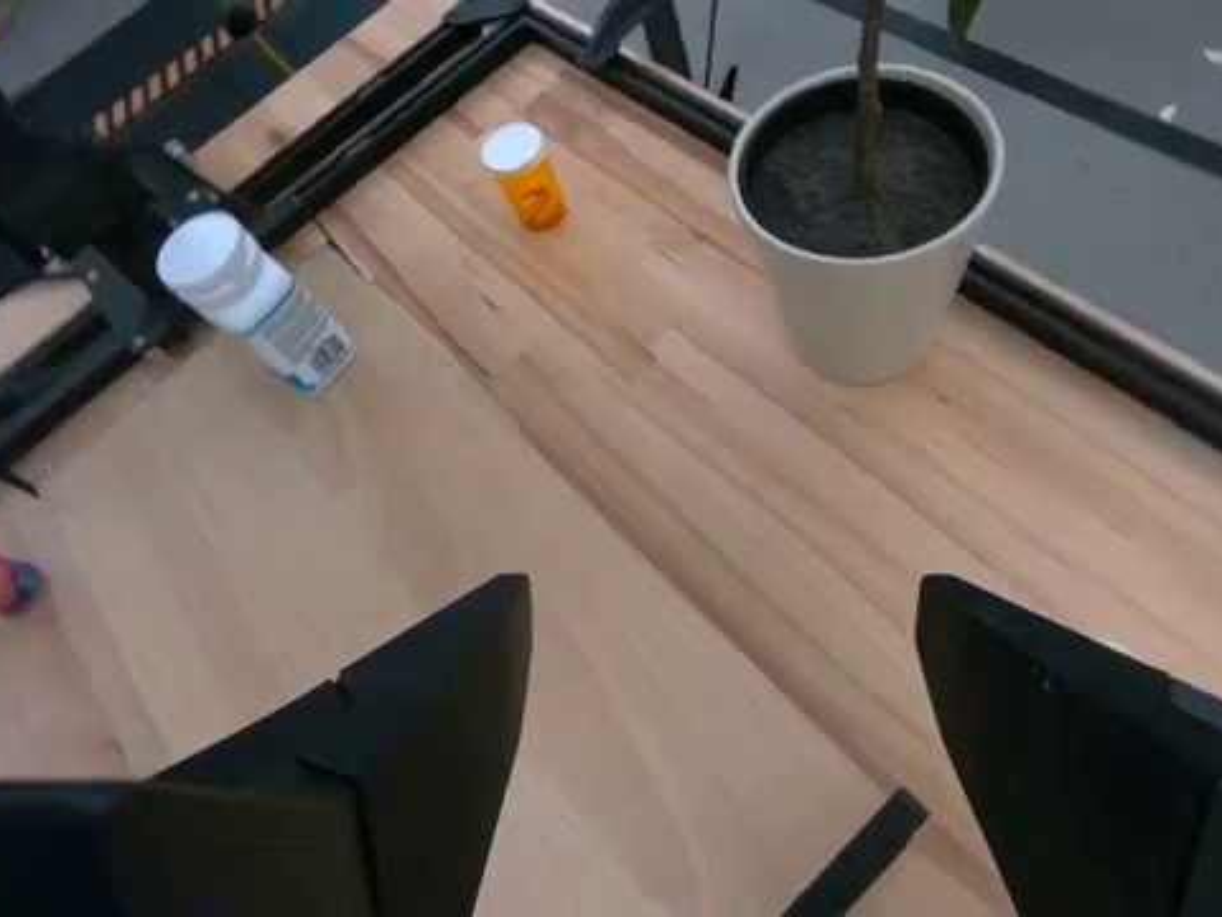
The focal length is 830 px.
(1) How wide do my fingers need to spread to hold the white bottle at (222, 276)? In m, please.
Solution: ~0.035 m.
